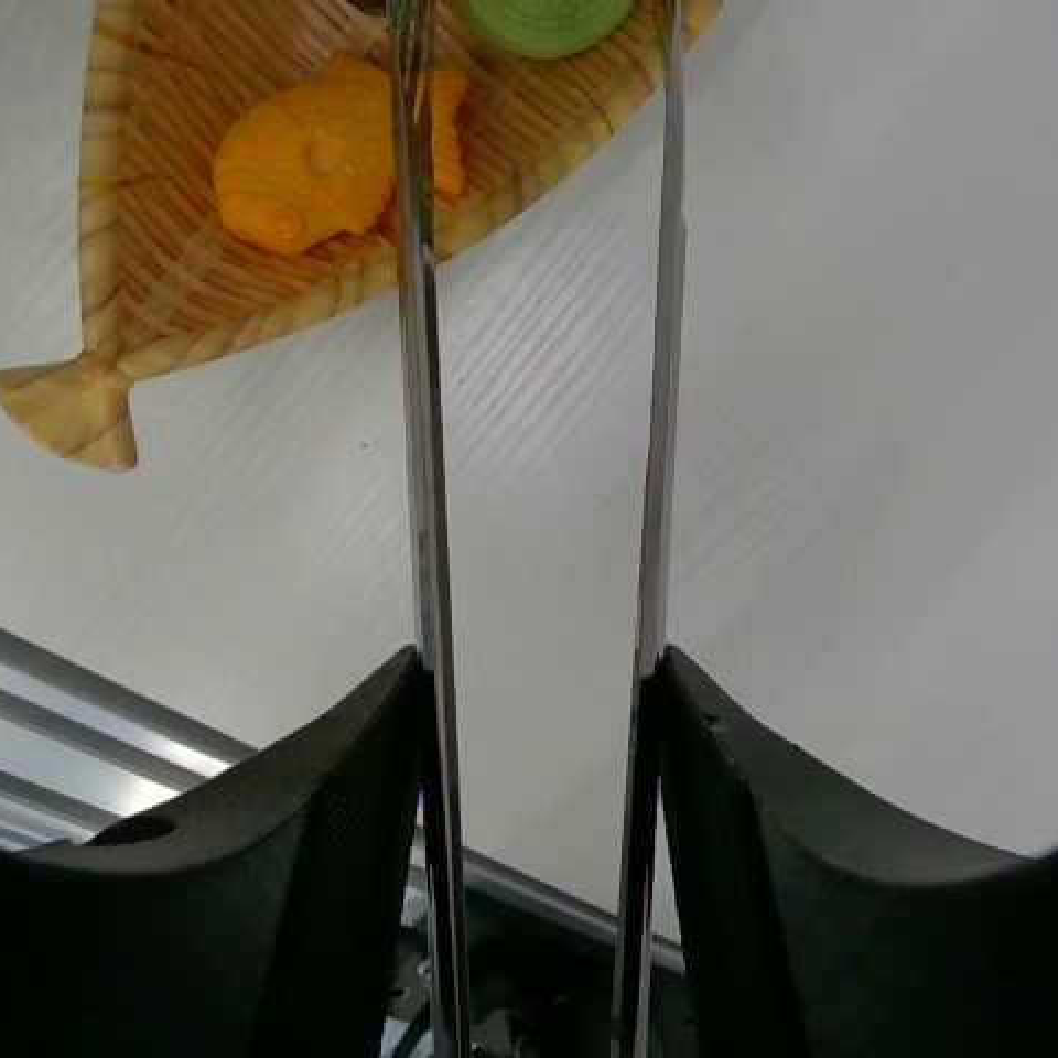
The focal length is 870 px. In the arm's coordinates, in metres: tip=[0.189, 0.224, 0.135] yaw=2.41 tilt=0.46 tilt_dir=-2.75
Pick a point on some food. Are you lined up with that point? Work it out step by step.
Food: at (305, 166)
Going straight down, the gripper lands at: (451, 422)
Offset right in the image ≈ -0.034 m
Offset up in the image ≈ 0.073 m
Image right, in the arm's axes = (cos(yaw), sin(yaw)) = (cos(2.41), sin(2.41)) = (-0.744, 0.668)
Image up, in the arm's axes = (-sin(yaw), cos(yaw)) = (-0.668, -0.744)
Move = offset right × image right + offset up × image up = -0.034 × (-0.744, 0.668) + 0.073 × (-0.668, -0.744) = (-0.023, -0.077) m
Target = tip + move = (0.189, 0.224) + (-0.023, -0.077) = (0.166, 0.147) m
Distance to move = √((-0.023)² + (-0.077)²) = 0.080 m
Lined up (within 0.02 m)? 0.080 ≥ 0.02, so no
